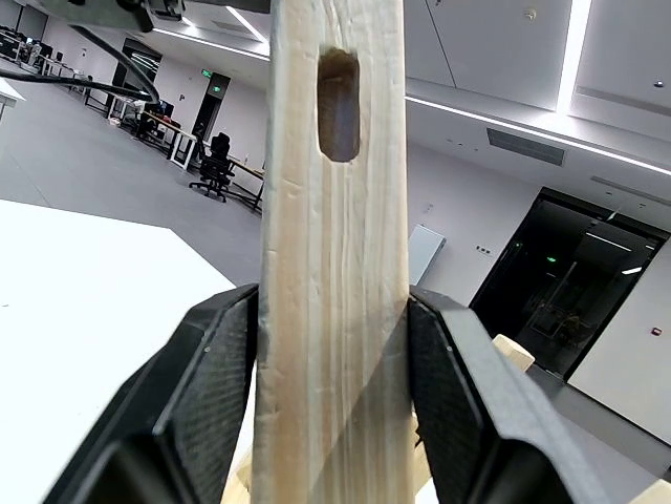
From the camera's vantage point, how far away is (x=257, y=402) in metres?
0.080

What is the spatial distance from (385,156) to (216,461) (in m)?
0.087

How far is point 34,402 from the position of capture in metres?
0.266

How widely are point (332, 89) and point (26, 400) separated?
0.349 m

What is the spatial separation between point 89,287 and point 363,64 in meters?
0.504

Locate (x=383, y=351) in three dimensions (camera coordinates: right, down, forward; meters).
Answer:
(0.013, 0.021, 0.084)

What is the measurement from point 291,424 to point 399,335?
0.036 metres

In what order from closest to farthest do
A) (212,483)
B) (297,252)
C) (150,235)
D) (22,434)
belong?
(212,483) → (297,252) → (22,434) → (150,235)

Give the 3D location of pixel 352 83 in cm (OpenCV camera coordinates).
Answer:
(0.5, -5.7, 9.6)

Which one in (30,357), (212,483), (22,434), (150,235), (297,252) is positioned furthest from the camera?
(150,235)

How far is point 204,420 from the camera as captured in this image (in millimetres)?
62

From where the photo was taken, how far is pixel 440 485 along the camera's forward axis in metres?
0.068

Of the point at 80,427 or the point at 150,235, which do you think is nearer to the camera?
the point at 80,427

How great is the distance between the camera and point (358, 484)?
0.081 meters

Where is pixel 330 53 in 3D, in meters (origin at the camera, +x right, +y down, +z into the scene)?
(-0.001, -0.064, 0.094)

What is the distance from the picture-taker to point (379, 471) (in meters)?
0.082

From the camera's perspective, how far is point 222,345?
0.228 ft

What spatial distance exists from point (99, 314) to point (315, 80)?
0.445 m

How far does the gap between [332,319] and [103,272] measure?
54.6 cm

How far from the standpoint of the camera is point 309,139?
0.090m

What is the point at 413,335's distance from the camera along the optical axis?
8.4 centimetres

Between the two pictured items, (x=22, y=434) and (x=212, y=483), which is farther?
(x=22, y=434)

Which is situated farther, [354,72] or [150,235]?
[150,235]
